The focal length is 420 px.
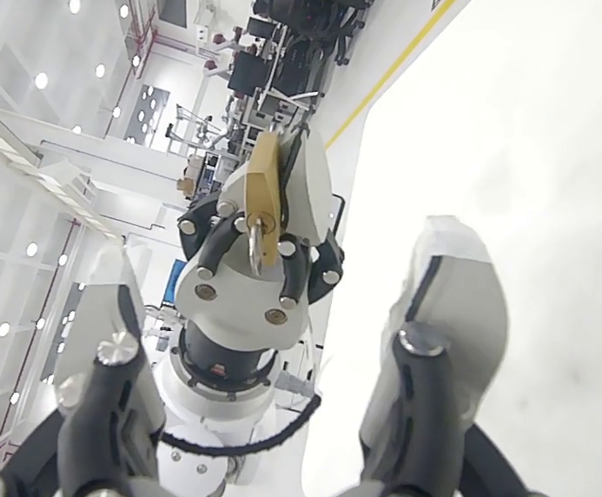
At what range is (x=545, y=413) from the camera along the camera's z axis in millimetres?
272

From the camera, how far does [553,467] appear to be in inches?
10.06

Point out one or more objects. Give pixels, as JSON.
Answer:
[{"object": "padlock", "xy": [264, 185]}, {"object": "silver key", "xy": [254, 249]}]

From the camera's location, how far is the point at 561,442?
0.26m

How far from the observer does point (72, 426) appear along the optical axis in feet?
0.27

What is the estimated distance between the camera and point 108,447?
0.08 meters

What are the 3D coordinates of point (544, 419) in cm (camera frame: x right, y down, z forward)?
(14.8, 10.3, 27.1)

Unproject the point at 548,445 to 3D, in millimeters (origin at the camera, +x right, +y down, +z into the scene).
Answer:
(147, 115, 263)

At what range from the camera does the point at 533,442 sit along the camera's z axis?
0.897ft

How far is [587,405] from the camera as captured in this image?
0.809 ft

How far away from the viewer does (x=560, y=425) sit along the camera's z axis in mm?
259
